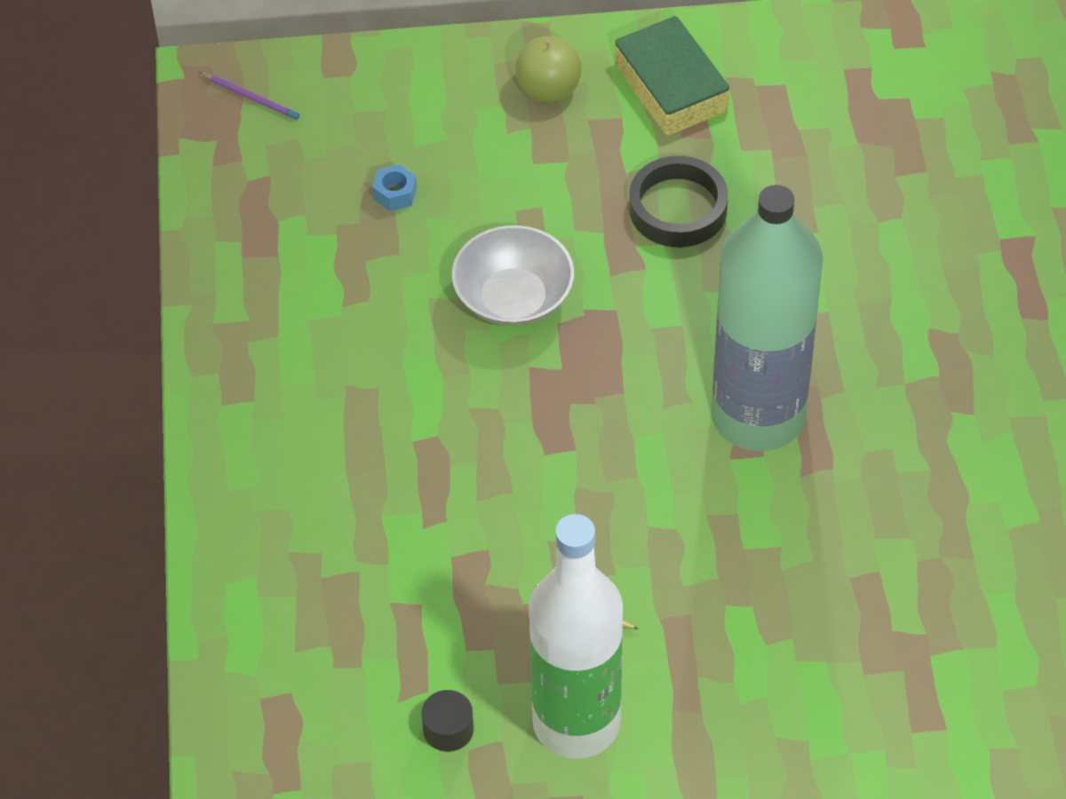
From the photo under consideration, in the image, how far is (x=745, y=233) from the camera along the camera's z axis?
7.929 ft

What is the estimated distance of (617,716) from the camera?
242.0 centimetres

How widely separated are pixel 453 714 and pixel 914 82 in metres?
0.866

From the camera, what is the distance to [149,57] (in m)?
3.847

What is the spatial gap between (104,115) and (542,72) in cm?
113.3

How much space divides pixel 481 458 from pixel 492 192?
0.316 m

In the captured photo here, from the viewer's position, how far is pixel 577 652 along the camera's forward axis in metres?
2.285

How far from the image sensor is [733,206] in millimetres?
2780

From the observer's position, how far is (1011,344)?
2679 mm

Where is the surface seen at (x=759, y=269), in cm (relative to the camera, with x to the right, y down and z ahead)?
(19.2, -11.0, 241.4)

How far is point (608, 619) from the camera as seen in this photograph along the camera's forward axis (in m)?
2.280

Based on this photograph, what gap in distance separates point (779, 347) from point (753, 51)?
518 mm

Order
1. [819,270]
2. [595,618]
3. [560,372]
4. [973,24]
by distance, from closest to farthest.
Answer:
[595,618] < [819,270] < [560,372] < [973,24]

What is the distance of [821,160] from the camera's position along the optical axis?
9.228 ft

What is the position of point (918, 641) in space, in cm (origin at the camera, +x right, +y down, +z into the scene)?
(33.8, 21.2, 249.3)

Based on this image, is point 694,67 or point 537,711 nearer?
point 537,711

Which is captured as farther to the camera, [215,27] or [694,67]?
[215,27]
